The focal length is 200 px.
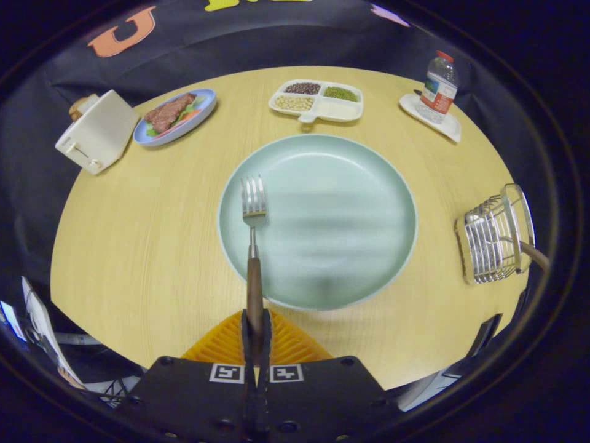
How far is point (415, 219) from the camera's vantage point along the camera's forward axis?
180 millimetres

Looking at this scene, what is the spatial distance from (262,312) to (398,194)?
19.7 cm

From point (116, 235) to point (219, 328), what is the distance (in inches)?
10.95

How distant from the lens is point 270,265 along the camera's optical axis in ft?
0.641

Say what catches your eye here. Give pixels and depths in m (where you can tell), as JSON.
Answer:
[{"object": "wooden table", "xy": [141, 246], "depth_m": 0.217}, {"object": "fork", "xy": [253, 246]}, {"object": "pale green plate", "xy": [356, 271], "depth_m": 0.186}]

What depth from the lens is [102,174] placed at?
290mm

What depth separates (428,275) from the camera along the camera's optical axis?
18.3 centimetres

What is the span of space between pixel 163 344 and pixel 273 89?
22.75 inches

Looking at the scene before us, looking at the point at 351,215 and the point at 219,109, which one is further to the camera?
the point at 219,109

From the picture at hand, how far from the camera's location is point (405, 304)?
0.173 m

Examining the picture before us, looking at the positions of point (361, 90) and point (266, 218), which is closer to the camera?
point (266, 218)

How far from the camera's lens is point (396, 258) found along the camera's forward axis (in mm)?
178

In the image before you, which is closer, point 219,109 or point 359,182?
point 359,182

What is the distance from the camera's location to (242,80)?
39.8 centimetres

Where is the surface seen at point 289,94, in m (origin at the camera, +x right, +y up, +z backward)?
(0.003, 0.280, -0.306)

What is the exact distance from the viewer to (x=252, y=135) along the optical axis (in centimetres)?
28.2

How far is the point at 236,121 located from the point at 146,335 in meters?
0.422

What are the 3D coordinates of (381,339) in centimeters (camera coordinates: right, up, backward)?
(10.1, -14.1, -16.0)
